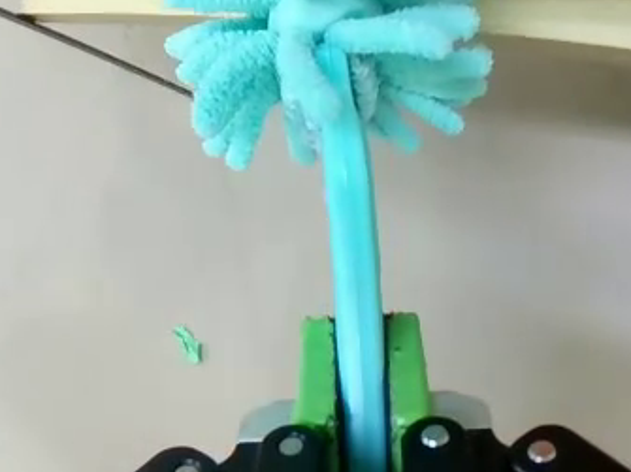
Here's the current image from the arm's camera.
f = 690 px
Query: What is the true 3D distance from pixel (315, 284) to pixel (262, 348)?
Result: 4.8 cm
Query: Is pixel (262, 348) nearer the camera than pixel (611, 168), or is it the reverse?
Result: Pixel (611, 168)
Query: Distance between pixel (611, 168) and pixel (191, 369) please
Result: 25.7 cm
